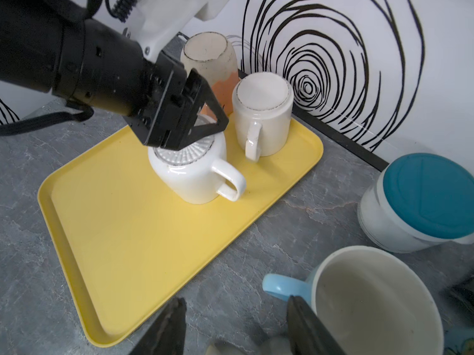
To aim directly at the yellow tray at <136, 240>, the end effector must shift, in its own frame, down.
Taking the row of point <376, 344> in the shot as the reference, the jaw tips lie above it.
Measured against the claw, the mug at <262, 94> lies right.
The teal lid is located 22 cm from the end effector's fingertips.
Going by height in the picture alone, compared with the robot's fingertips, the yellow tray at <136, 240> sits higher.
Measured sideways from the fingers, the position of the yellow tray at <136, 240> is 13 cm to the left.
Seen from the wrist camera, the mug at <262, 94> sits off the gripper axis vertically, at 6 cm up.
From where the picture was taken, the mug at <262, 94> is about 28 cm away.
